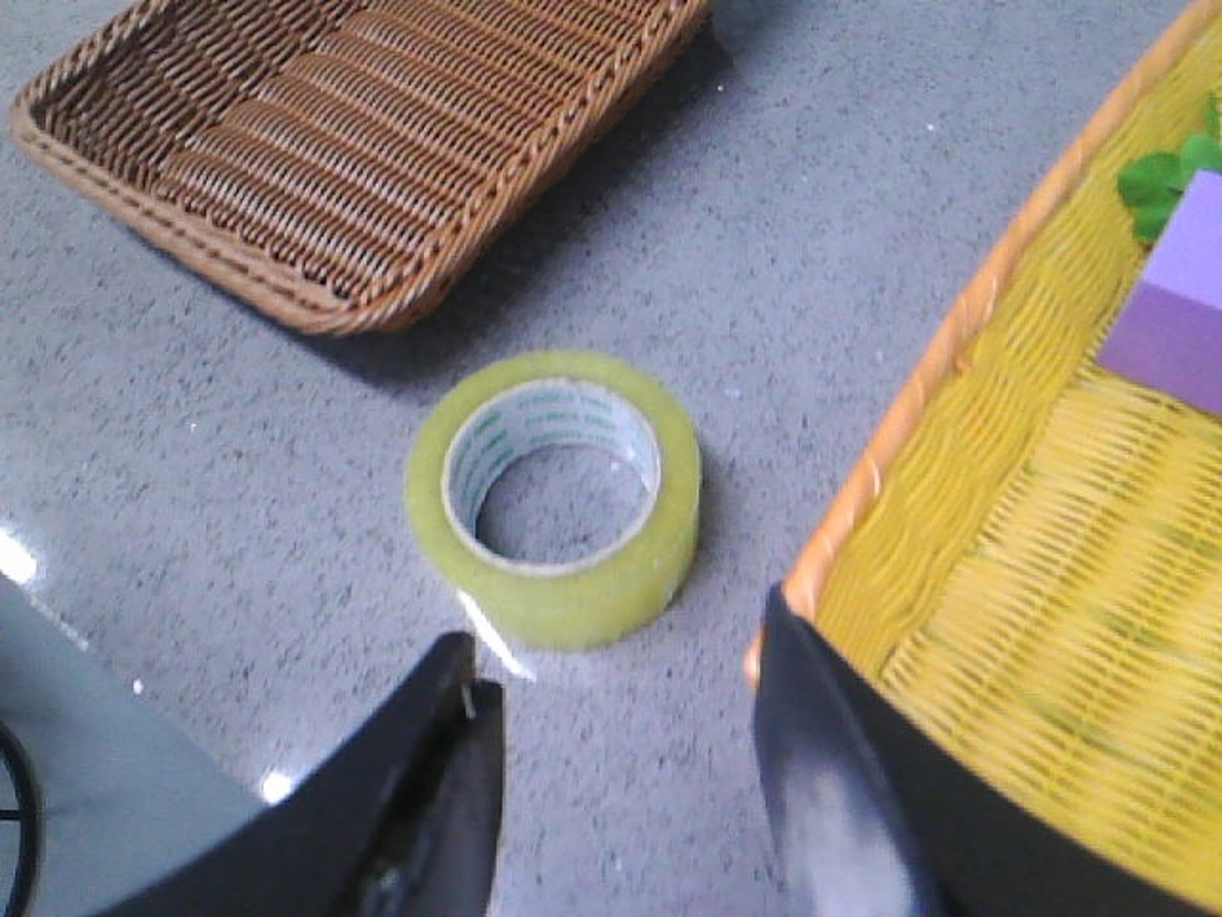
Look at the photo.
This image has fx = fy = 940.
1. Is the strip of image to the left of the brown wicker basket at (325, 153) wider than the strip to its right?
No
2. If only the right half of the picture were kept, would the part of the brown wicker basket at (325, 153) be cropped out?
Yes
